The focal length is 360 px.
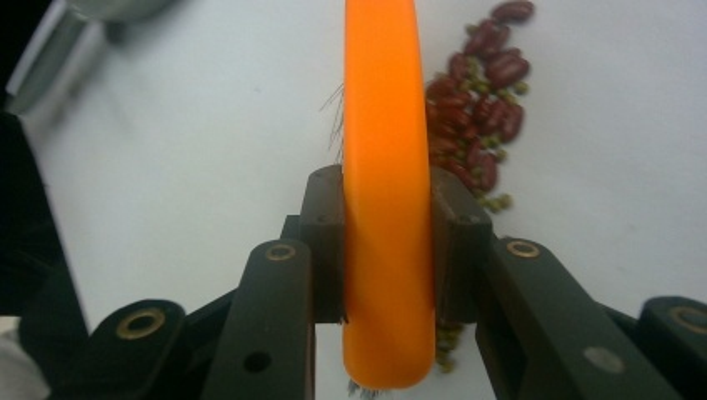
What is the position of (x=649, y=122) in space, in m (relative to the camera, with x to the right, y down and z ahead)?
(0.100, -0.026, 0.121)

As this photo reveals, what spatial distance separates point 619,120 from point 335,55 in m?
0.13

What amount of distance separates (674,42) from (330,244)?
13.8 centimetres

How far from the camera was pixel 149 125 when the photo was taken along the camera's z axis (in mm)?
271

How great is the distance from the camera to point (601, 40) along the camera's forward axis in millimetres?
134

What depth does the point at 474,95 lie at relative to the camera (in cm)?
15.2

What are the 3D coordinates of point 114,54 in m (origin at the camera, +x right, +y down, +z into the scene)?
(-0.213, -0.130, 0.322)

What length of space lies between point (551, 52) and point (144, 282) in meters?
0.26

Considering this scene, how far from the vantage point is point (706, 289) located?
0.11 metres

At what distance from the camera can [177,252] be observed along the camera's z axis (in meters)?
0.23

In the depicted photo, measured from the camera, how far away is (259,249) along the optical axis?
0.246ft

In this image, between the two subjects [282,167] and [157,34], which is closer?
[282,167]

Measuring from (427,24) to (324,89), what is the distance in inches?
2.39

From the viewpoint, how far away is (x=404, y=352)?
0.09 meters

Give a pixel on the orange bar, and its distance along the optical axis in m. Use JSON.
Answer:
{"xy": [387, 192], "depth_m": 0.089}

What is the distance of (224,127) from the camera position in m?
0.23

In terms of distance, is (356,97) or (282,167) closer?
(356,97)

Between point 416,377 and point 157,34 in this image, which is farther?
point 157,34
